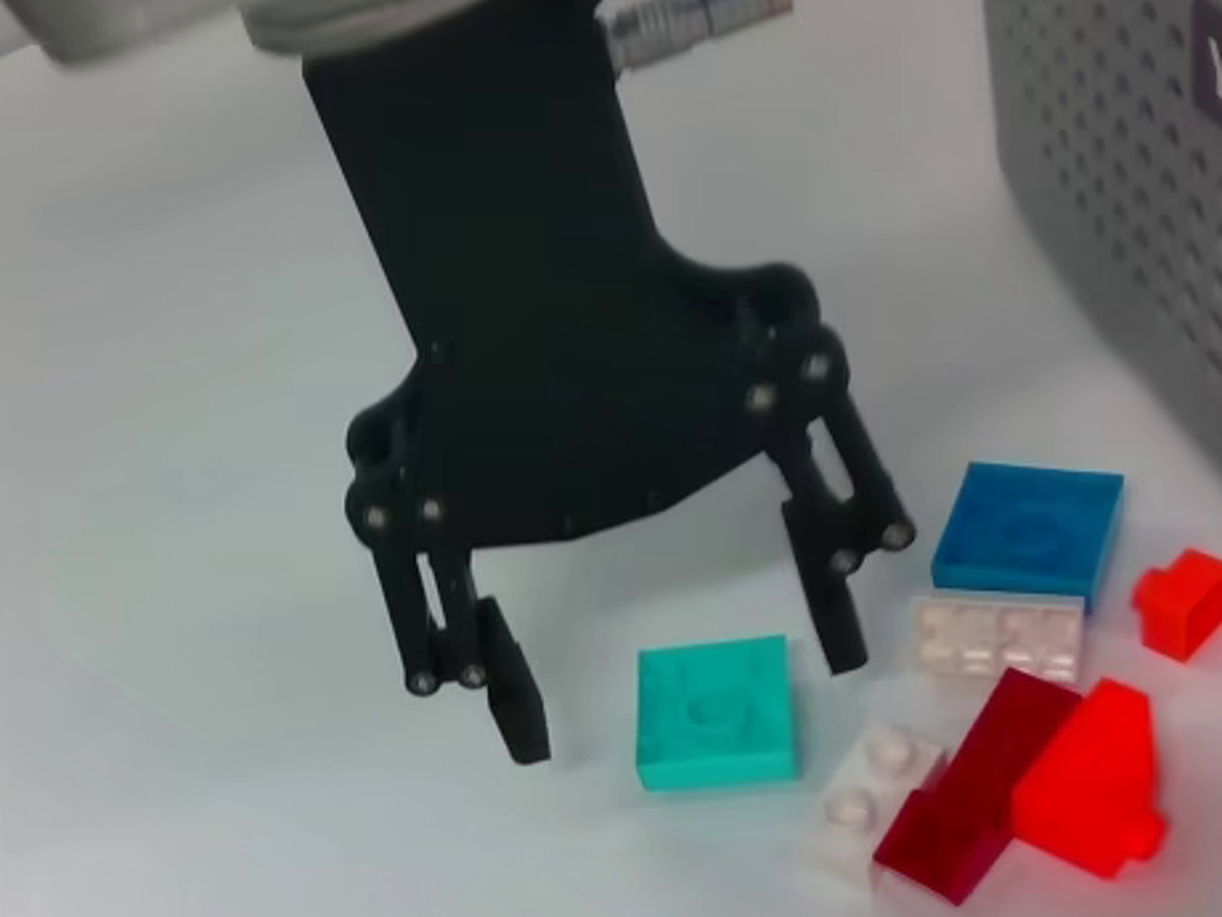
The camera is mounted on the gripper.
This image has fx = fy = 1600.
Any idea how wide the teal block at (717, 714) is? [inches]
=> My estimate is 1.3 in.
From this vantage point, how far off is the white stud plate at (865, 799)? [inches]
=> Looks like 12.4 in.
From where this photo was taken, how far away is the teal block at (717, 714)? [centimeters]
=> 33.6 cm, roughly.
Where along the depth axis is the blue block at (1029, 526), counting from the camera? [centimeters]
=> It's roughly 33.7 cm from the lens.
